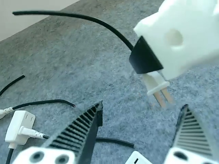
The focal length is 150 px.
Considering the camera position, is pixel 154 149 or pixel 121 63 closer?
pixel 154 149

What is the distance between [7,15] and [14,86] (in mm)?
206

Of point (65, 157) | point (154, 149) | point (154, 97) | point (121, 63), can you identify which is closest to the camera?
point (65, 157)

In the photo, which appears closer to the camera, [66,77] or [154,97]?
[154,97]

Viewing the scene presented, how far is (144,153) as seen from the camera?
0.195 metres

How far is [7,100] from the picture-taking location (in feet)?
0.954

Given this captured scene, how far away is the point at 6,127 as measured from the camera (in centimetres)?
26.1

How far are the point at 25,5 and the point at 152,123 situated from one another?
0.407 metres

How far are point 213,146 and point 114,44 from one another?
0.821ft

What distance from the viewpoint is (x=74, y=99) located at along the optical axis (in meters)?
0.258

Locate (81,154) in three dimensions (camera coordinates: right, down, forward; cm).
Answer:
(-1.5, 3.8, 8.1)

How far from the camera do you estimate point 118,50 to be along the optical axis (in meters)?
0.290

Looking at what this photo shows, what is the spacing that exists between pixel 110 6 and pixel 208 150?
36.5 cm

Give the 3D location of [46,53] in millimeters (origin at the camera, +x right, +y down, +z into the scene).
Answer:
(-135, -61, 332)

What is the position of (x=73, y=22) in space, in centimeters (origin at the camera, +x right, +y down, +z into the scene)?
(-8.6, -14.2, 36.8)

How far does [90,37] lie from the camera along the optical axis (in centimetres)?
32.8

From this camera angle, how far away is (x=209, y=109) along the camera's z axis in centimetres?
20.4

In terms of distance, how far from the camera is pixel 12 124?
0.229 m

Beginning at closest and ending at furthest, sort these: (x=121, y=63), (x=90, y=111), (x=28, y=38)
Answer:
(x=90, y=111) → (x=121, y=63) → (x=28, y=38)

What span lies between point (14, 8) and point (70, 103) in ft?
1.006

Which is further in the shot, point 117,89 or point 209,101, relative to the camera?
point 117,89

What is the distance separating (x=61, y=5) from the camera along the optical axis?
0.421 m

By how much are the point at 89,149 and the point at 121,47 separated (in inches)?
8.85
